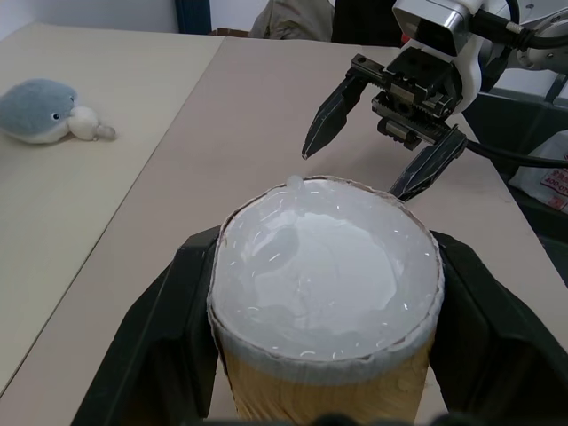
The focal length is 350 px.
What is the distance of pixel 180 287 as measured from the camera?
68mm

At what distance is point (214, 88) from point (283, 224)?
0.47 m

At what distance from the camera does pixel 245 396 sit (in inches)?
2.76

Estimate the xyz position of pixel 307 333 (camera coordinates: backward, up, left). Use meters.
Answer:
(-0.063, -0.022, -0.004)

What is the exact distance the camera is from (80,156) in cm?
37.3

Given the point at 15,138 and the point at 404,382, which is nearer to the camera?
the point at 404,382

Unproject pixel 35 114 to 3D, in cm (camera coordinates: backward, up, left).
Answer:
(-36.6, 10.3, 26.2)

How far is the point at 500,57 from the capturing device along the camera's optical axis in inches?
9.79

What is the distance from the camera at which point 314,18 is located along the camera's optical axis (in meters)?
1.03

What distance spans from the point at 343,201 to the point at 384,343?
34 mm

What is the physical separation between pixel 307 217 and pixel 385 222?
0.057 ft

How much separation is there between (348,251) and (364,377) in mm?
25

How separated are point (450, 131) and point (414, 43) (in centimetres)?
7.0

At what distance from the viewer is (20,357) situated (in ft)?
0.72

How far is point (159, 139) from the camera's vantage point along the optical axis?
0.40 m

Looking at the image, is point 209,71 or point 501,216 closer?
point 501,216

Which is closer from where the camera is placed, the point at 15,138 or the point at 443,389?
the point at 443,389

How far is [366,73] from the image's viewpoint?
0.845 feet

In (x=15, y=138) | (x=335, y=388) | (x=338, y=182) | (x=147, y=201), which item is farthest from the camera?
(x=15, y=138)

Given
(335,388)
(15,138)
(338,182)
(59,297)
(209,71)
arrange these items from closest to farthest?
(335,388), (338,182), (59,297), (15,138), (209,71)

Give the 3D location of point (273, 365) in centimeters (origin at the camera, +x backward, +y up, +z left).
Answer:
(-6.1, -2.6, 0.2)

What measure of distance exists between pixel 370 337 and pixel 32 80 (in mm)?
469

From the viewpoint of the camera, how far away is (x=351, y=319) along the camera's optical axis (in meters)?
0.07
